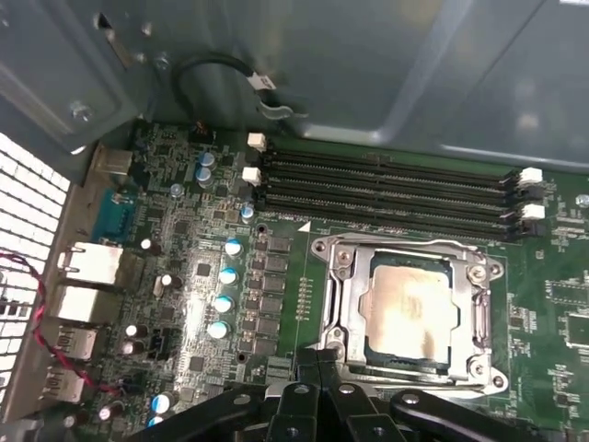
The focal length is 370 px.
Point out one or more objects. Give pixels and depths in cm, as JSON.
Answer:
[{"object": "cpu cover", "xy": [479, 305], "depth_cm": 18.3}]

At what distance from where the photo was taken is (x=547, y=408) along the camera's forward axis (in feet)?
0.57

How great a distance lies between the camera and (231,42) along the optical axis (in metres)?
0.15

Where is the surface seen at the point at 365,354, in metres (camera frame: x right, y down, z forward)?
(0.035, 0.063, 0.175)

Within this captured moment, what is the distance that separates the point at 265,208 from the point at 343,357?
0.09m

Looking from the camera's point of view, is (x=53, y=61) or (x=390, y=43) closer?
(x=53, y=61)

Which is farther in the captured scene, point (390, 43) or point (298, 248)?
point (298, 248)

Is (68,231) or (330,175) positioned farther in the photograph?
(330,175)

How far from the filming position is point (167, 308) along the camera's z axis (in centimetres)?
18.4

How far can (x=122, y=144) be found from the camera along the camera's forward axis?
197mm

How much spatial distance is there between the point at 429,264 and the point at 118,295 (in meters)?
0.16

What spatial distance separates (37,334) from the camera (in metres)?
0.14

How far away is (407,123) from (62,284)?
18.2 cm

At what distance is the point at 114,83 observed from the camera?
0.464 feet

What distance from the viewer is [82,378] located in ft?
0.53

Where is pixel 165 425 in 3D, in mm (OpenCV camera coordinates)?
(-33, 51, 93)

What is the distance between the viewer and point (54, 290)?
15.7 cm

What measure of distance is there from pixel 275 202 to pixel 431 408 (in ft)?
0.41
